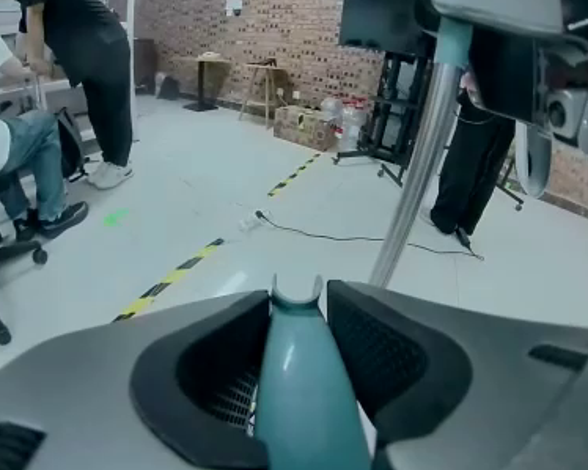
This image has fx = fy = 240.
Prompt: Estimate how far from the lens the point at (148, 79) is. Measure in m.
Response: 3.43

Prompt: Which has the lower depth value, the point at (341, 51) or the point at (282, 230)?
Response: point at (282, 230)

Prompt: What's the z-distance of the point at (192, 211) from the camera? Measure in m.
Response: 1.24

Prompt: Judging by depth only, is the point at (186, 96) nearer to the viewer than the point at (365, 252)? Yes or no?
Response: no

